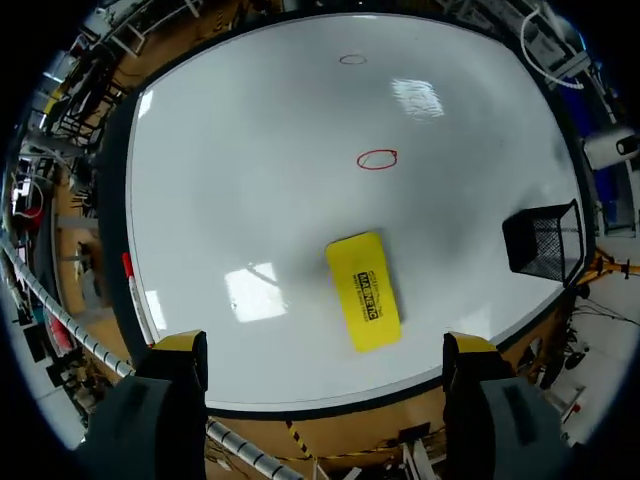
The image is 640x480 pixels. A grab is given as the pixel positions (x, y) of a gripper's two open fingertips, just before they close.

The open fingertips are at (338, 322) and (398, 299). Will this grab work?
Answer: Yes

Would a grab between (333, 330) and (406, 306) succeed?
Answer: Yes

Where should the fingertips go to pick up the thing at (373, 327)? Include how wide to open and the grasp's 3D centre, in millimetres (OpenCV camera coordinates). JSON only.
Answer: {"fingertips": [[328, 302], [397, 281]], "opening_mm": 71, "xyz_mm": [37, 46, 200]}

